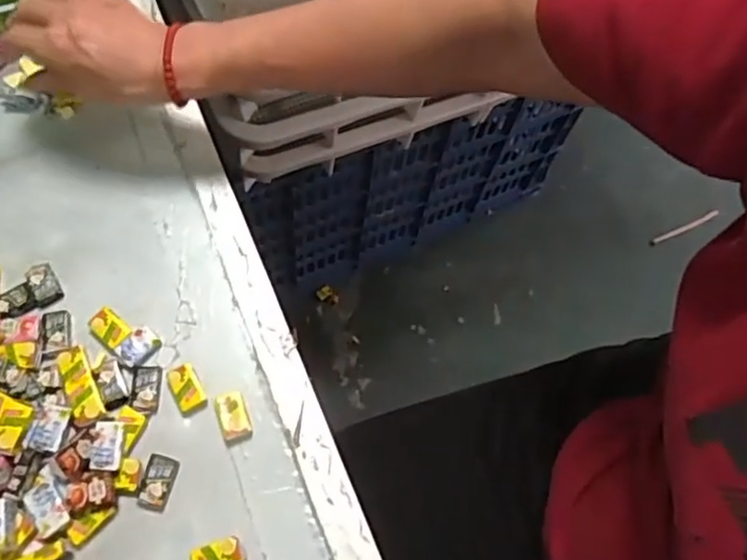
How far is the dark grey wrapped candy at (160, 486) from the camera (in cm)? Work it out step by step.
Opposite edges: (165, 455), (148, 510)
True size ≈ 3.3 cm
Size in pixels = √((165 − 148)² + (510 − 455)²) = 58 px
Focal length ≈ 630 px
Depth = focal length × true size ÷ size in pixels = 630 × 3.3 ÷ 58 = 35.8 cm
